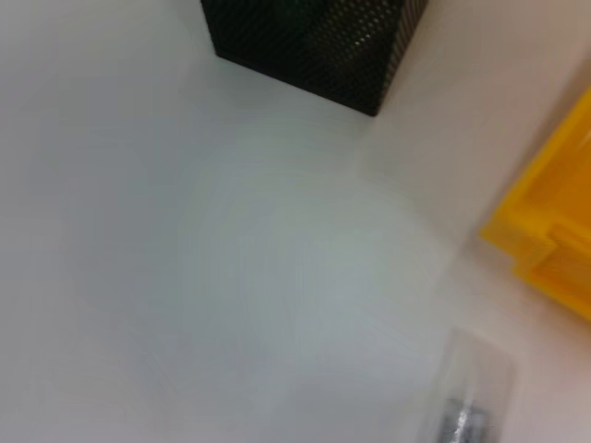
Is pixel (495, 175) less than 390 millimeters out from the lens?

yes

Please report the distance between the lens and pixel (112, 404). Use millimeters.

190 millimeters

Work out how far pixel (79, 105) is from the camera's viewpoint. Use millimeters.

223 millimeters

